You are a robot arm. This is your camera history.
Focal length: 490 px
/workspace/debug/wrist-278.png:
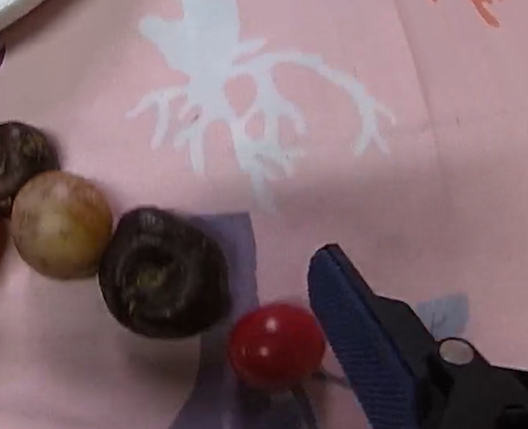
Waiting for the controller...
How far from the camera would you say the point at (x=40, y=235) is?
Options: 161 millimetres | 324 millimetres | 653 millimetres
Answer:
161 millimetres
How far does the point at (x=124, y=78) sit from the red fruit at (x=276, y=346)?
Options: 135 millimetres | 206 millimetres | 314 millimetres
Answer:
135 millimetres
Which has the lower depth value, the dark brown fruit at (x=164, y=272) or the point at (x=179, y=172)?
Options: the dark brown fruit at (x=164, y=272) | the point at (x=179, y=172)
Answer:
the dark brown fruit at (x=164, y=272)
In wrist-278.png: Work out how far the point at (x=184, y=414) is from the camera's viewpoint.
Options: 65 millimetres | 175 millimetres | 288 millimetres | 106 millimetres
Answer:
175 millimetres
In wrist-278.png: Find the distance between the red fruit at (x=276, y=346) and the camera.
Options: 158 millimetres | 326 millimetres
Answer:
158 millimetres
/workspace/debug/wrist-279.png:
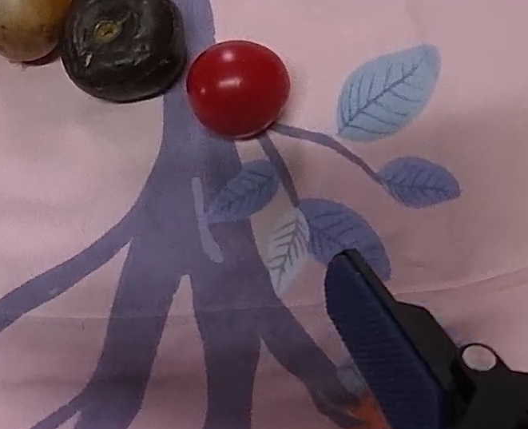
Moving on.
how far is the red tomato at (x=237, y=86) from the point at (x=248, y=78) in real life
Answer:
4 millimetres.
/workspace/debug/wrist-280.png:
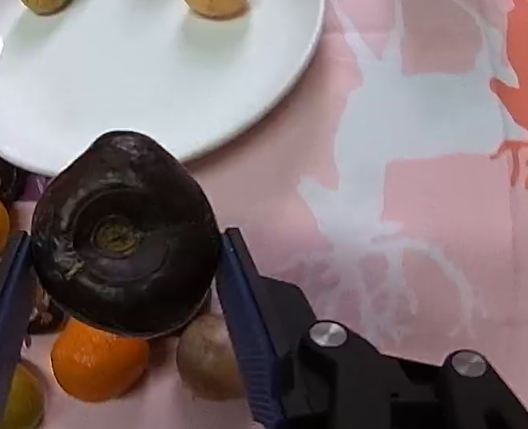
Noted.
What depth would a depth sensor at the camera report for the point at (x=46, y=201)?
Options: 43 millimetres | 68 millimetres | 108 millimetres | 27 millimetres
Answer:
108 millimetres
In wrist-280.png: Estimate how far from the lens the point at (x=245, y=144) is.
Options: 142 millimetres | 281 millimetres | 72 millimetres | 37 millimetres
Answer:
281 millimetres
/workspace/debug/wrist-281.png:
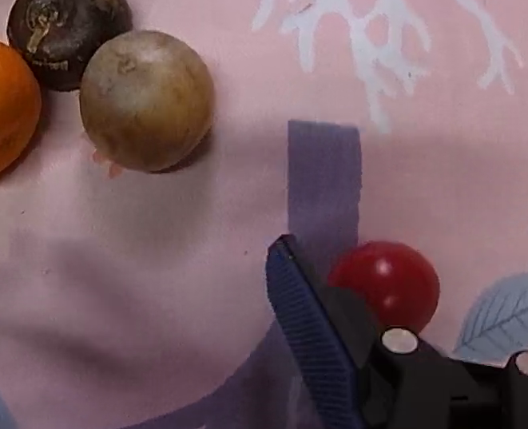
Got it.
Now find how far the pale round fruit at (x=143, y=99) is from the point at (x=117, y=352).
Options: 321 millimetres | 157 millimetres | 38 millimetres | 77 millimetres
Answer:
77 millimetres
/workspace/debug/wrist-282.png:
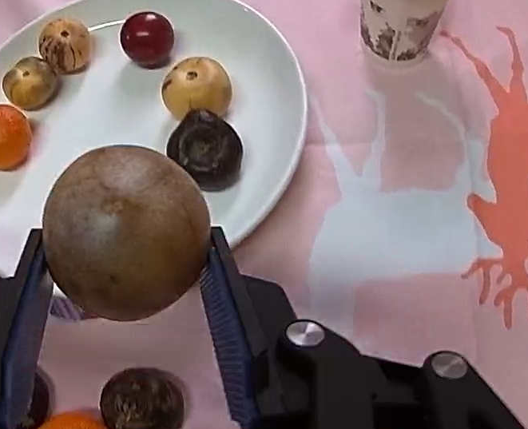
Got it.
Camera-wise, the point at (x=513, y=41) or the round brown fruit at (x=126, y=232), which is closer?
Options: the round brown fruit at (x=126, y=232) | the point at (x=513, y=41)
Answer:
the round brown fruit at (x=126, y=232)
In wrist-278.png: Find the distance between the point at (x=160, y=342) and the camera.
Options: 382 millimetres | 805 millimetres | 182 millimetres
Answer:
182 millimetres
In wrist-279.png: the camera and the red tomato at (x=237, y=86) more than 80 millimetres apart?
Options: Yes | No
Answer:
Yes
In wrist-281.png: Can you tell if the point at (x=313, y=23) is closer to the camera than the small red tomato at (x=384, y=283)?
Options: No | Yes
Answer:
No
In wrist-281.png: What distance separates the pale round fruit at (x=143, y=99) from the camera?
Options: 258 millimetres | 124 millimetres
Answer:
124 millimetres
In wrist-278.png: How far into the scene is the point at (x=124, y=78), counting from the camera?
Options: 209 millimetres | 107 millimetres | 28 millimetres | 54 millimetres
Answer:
209 millimetres
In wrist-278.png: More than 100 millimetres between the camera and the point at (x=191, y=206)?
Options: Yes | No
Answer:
Yes
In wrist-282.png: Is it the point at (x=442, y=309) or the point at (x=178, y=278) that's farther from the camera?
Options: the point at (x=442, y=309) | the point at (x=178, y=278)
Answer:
the point at (x=442, y=309)
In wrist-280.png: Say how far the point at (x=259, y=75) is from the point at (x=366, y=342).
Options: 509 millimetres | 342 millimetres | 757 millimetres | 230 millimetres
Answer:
230 millimetres
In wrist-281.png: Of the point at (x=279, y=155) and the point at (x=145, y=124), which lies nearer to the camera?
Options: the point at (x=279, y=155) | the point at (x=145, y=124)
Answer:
the point at (x=145, y=124)
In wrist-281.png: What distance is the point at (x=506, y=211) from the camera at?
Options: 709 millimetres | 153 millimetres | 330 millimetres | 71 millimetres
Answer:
153 millimetres
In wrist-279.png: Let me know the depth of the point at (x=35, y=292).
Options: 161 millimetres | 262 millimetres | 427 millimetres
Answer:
161 millimetres
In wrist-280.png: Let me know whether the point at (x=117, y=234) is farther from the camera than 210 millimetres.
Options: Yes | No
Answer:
No
